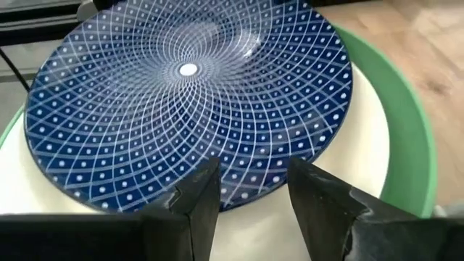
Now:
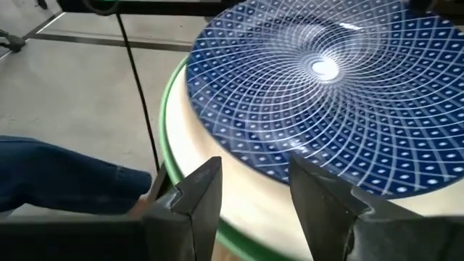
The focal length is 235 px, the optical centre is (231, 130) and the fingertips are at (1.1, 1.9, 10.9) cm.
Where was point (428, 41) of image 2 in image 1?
[293, 26]
